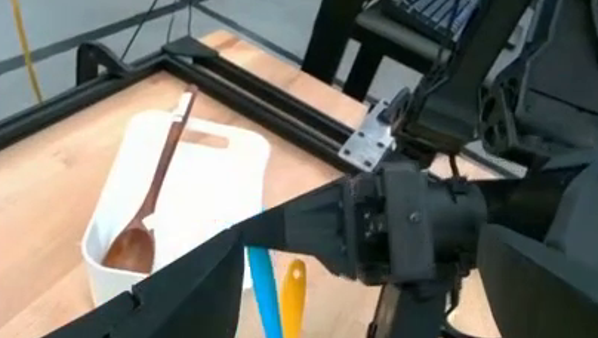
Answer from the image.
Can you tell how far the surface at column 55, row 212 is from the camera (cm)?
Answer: 46.3 cm
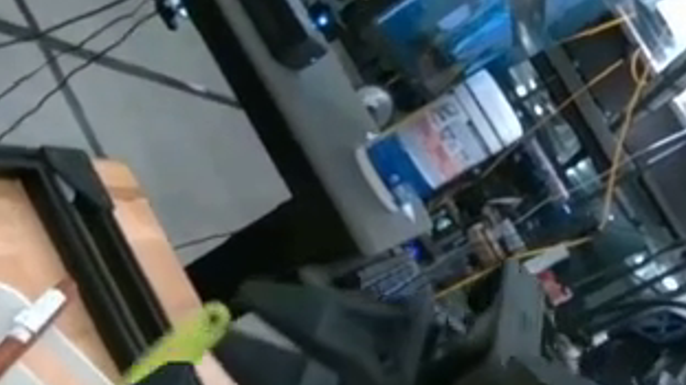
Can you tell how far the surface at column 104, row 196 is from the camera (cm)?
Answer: 59.7 cm
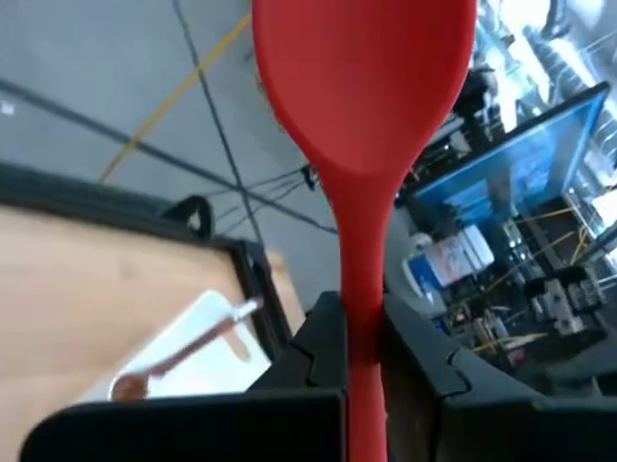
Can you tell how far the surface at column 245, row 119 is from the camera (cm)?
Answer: 367.4 cm
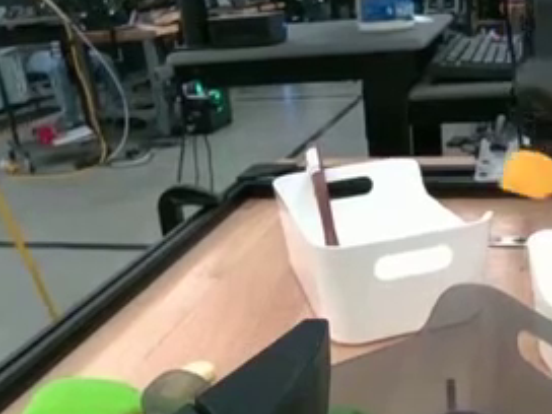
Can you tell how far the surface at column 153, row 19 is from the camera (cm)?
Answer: 504.6 cm
